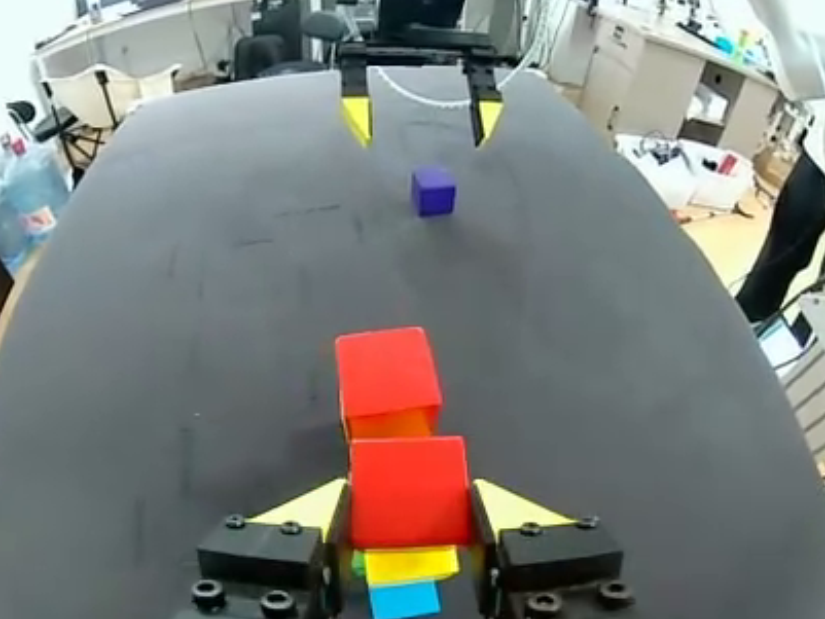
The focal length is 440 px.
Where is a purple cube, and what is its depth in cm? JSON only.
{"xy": [433, 179], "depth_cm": 35.2}
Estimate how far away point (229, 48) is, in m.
2.31
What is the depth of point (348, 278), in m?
0.32
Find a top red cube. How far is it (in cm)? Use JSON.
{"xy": [391, 399], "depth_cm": 12.9}
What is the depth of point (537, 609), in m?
0.06
